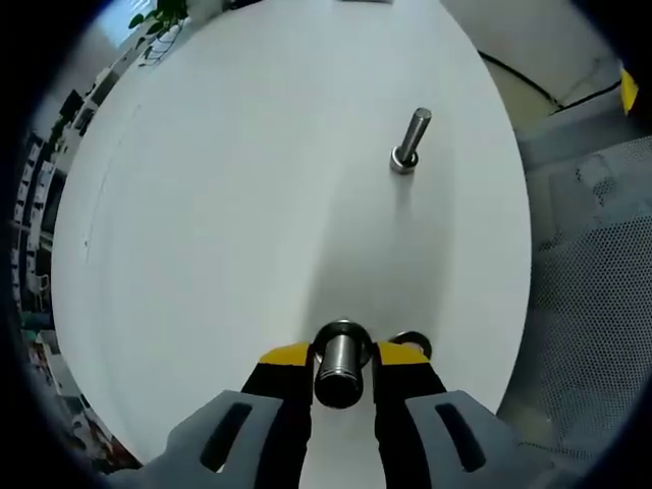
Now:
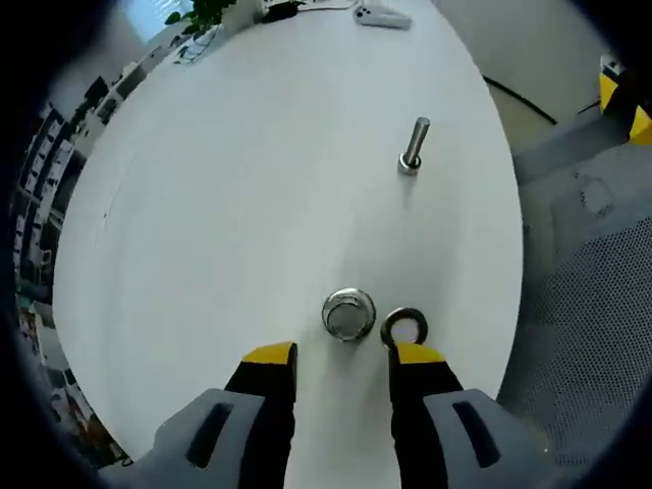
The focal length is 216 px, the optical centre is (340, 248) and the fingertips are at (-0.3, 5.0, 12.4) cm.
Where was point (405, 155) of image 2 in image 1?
[399, 150]
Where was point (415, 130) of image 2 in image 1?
[412, 124]
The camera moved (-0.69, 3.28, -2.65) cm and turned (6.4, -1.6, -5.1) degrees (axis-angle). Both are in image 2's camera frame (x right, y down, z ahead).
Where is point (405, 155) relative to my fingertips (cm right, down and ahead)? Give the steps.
In image 1: (399, 150)
Lens distortion: too large to triangulate
Depth by eye: about 16.4 cm
Right of the camera: about 5.5 cm
Down from the camera: about -7.8 cm
From the fingertips = (right, down, depth) - fingertips = (5.5, -7.8, 16.4) - (-0.3, 5.0, 12.4) = (5.8, -12.8, 4.0) cm
Between the fingers? no
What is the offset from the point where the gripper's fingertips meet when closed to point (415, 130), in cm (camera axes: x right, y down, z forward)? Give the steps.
In image 1: (412, 124)
Lens distortion: too large to triangulate
Depth by eye: about 13.2 cm
Right of the camera: about 5.3 cm
Down from the camera: about -8.4 cm
From the fingertips = (right, down, depth) - fingertips = (5.3, -8.4, 13.2) - (-0.3, 5.0, 12.4) = (5.6, -13.4, 0.8) cm
Between the fingers? no
